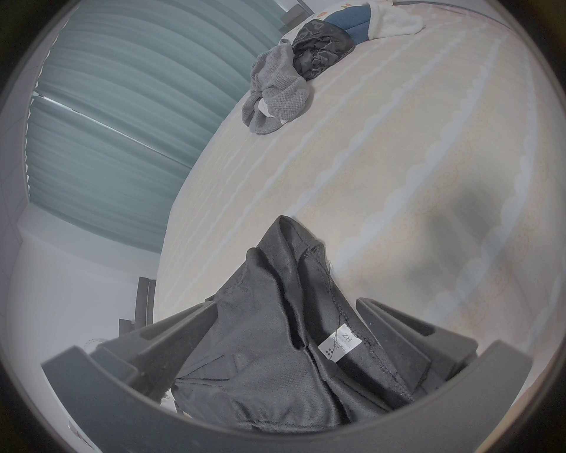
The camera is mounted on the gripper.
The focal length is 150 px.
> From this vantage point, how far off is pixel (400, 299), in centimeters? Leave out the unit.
8.1
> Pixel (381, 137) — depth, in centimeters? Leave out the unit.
12.3
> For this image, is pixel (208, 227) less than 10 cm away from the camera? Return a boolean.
False
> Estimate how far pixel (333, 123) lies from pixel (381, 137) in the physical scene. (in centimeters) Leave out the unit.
7.5
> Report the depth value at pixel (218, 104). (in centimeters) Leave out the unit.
104.3
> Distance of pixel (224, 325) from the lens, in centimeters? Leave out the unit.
17.4
